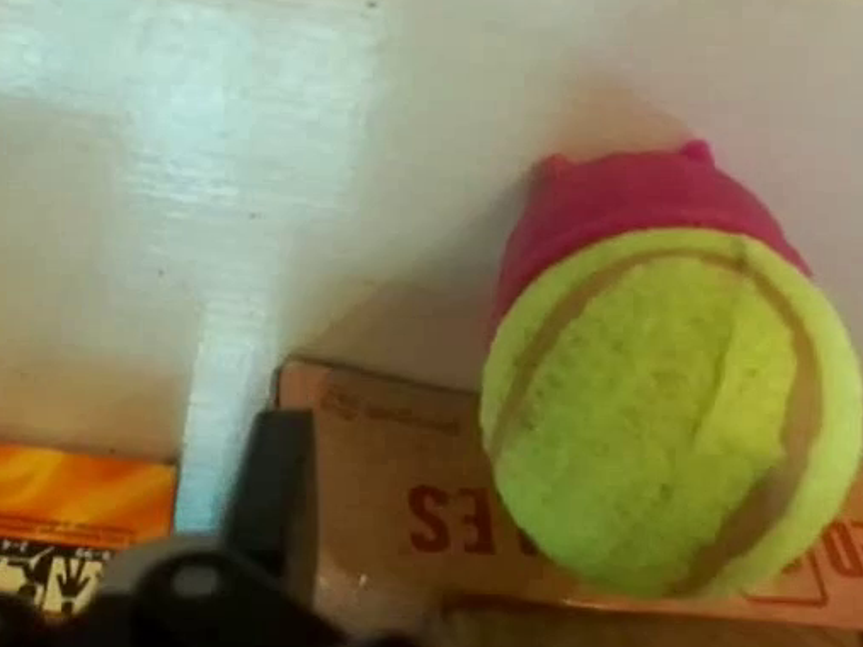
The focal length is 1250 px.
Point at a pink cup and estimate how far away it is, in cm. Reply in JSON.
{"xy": [637, 200], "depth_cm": 21.2}
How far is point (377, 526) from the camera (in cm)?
24.9
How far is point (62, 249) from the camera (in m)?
0.250
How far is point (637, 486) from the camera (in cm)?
18.5
